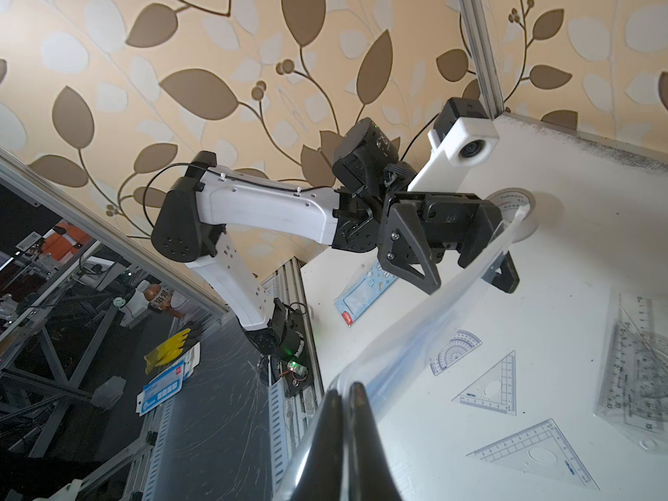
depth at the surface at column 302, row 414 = 0.554 metres.
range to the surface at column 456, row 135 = 0.220 metres.
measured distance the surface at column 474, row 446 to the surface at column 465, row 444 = 0.012 metres.
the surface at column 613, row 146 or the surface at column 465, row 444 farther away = The surface at column 613, row 146.
